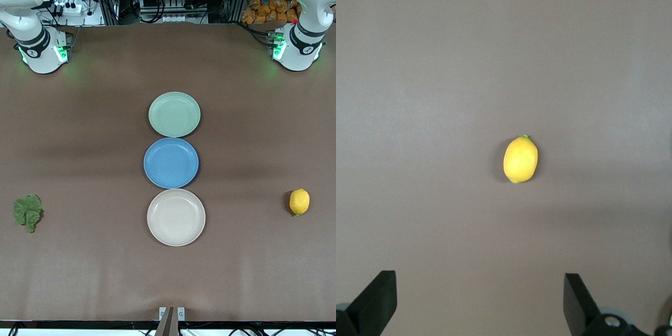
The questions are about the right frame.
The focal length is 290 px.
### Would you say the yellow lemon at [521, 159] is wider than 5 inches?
No.

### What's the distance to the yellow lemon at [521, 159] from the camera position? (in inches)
20.3

